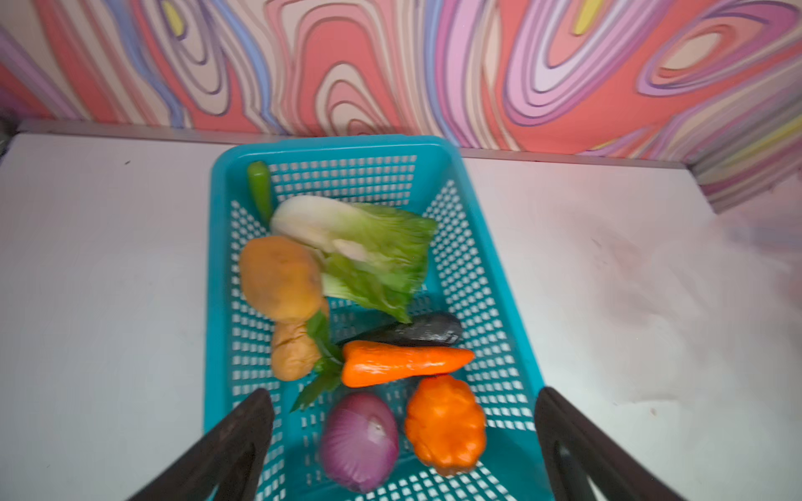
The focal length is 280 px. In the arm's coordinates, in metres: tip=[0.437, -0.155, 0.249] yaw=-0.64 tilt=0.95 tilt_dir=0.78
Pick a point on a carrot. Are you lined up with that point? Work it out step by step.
Carrot: pixel (377, 362)
Where the gripper would land if lowered straight down: (359, 400)
Error right in the picture ≈ 0.014 m
Error up in the picture ≈ 0.030 m
Picture right, in the arm's axes = (cos(yaw), sin(yaw)) = (cos(-0.64), sin(-0.64)) = (0.802, -0.597)
Picture up, in the arm's axes = (-sin(yaw), cos(yaw)) = (0.597, 0.802)
Move = error right × picture right + error up × picture up = 0.014 × (0.802, -0.597) + 0.030 × (0.597, 0.802) = (0.029, 0.016) m
Goal = tip + move = (0.437, -0.155) + (0.029, 0.016) = (0.466, -0.139) m
Length of the move = √(0.029² + 0.016²) = 0.033 m
Lined up (within 0.02 m)? 0.033 ≥ 0.02, so no
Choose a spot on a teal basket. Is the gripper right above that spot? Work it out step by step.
Teal basket: pixel (407, 173)
Where the gripper would land if lowered straight down: (359, 400)
Error right in the picture ≈ 0.044 m
Error up in the picture ≈ 0.242 m
Picture right, in the arm's axes = (cos(yaw), sin(yaw)) = (cos(-0.64), sin(-0.64)) = (0.802, -0.597)
Picture up, in the arm's axes = (-sin(yaw), cos(yaw)) = (0.597, 0.802)
Move = error right × picture right + error up × picture up = 0.044 × (0.802, -0.597) + 0.242 × (0.597, 0.802) = (0.180, 0.168) m
Goal = tip + move = (0.437, -0.155) + (0.180, 0.168) = (0.617, 0.013) m
Length of the move = √(0.180² + 0.168²) = 0.246 m
Lined up (within 0.02 m)? 0.246 ≥ 0.02, so no
